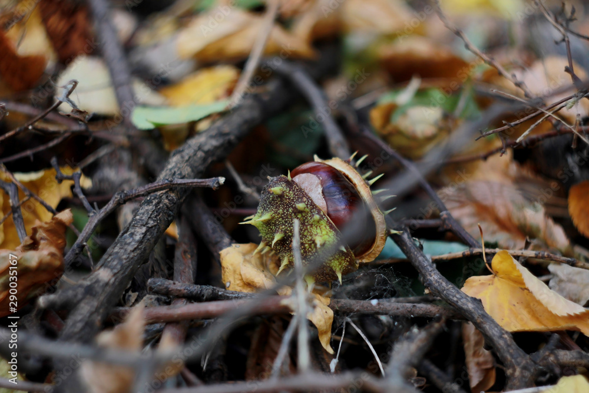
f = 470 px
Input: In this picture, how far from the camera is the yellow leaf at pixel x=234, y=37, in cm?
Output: 30.0
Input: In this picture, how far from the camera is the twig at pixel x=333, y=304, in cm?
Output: 18.2
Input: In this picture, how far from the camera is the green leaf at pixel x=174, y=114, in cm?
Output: 23.9
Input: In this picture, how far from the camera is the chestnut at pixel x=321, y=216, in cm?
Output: 18.2
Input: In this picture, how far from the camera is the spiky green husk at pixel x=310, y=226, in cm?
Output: 18.1
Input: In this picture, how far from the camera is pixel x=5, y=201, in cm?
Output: 20.8
